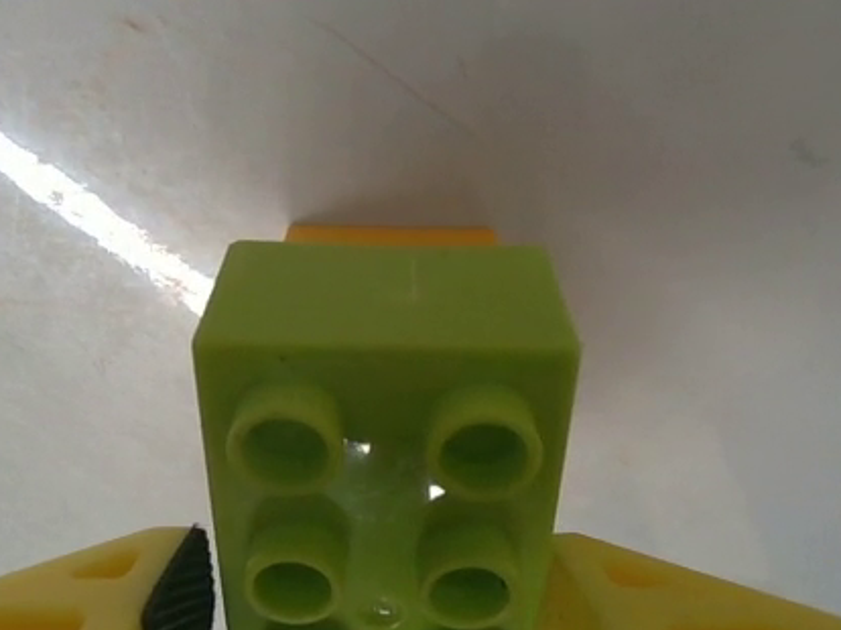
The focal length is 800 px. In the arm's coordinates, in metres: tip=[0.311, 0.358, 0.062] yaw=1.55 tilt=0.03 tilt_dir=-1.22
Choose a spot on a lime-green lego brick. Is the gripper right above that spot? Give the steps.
Lime-green lego brick: pixel (384, 480)
Spot straight below the gripper: (371, 564)
Offset right in the picture ≈ 0.002 m
Offset up in the picture ≈ 0.024 m
Picture right, in the arm's axes = (cos(yaw), sin(yaw)) = (cos(1.55), sin(1.55)) = (0.021, 1.000)
Picture up, in the arm's axes = (-sin(yaw), cos(yaw)) = (-1.000, 0.021)
Move = offset right × picture right + offset up × picture up = 0.002 × (0.021, 1.000) + 0.024 × (-1.000, 0.021) = (-0.024, 0.003) m
Goal = tip + move = (0.311, 0.358) + (-0.024, 0.003) = (0.287, 0.361) m
Length of the move = √((-0.024)² + 0.003²) = 0.024 m
Lined up (within 0.02 m)? 0.024 ≥ 0.02, so no
